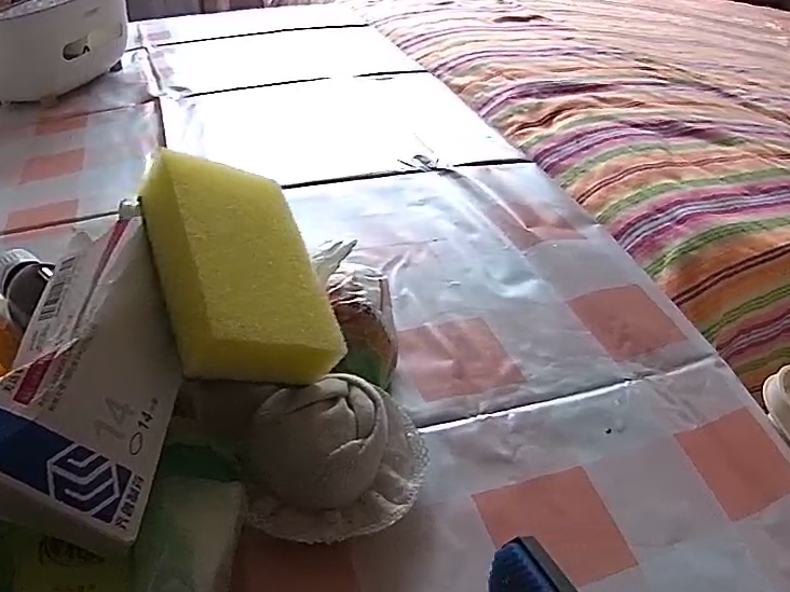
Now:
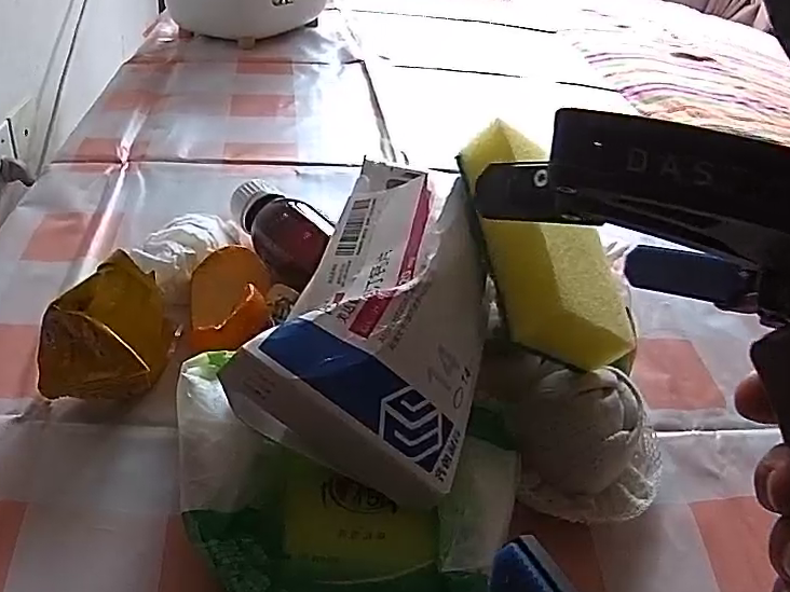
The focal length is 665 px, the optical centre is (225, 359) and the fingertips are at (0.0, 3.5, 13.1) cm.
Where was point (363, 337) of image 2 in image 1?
[24, 404]
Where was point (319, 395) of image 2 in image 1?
out of view
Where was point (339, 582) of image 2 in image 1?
out of view
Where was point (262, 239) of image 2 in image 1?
[13, 309]
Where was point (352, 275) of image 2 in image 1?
[48, 339]
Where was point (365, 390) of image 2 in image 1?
[30, 455]
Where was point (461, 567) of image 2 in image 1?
out of view
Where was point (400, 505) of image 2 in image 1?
[102, 556]
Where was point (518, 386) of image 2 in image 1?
[243, 413]
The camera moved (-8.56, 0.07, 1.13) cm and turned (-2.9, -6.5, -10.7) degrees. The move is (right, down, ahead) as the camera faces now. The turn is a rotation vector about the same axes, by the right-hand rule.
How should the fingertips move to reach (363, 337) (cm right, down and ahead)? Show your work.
Match in image 1: (24, 404)
Lens distortion: small
Without the rotation = (24, 404) rotated by (2.9, 6.5, 10.7) degrees = (102, 340)
Parallax in x = 102 - 363 = -261 px
Pixels from centre = 102 - 225 = -123 px
Depth = (focal length · move right - pixels from centre · move ahead) / parallax = (665 · (-8.56) - (-123) · 1.13) / (-261) = (-5692.4 - (-138.99)) / (-261) = -5553.41 / (-261) = 21.3 cm
Right of the camera = (x - centre x) · depth / focal length = (363 - 225) · 21.3 / 665 = 4.4 cm
Down from the camera = (y - centre y) · depth / focal length = (337 - 359) · 21.3 / 665 = -0.7 cm
Offset = (right, down, depth) - fingertips = (4.4, -0.7, 21.3) - (0.0, 3.5, 13.1) = (4.4, -4.2, 8.2) cm
Between the fingers? no
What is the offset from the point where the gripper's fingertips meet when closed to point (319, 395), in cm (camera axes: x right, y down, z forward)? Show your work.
Match in image 1: out of view, so can't triangulate
Depth ≈ 20.0 cm
Right of the camera = (x - centre x) · depth / focal length = (319 - 225) · 20.0 / 665 = 2.8 cm
Down from the camera = (y - centre y) · depth / focal length = (395 - 359) · 20.0 / 665 = 1.1 cm
Offset = (right, down, depth) - fingertips = (2.8, 1.1, 20.0) - (0.0, 3.5, 13.1) = (2.8, -2.4, 6.9) cm
Between the fingers? no
